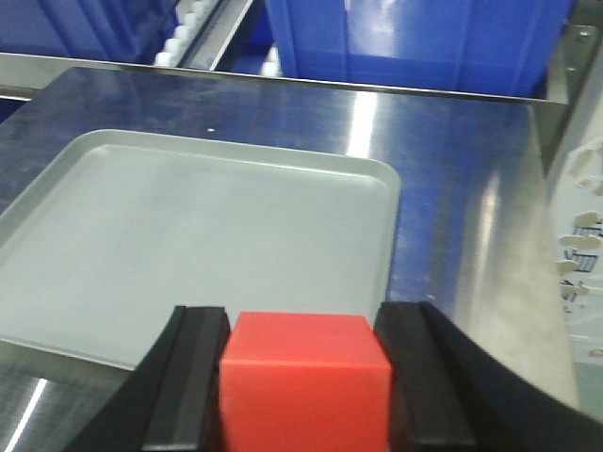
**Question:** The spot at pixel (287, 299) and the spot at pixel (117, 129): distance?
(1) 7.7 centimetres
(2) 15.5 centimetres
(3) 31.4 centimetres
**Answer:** 3

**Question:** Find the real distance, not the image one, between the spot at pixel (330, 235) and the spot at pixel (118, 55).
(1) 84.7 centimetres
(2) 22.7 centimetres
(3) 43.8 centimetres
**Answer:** 3

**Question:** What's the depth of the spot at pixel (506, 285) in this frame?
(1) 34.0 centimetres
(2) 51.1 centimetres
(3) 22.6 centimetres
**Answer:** 1

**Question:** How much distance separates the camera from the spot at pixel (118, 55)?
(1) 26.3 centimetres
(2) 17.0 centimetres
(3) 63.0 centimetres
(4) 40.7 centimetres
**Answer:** 3

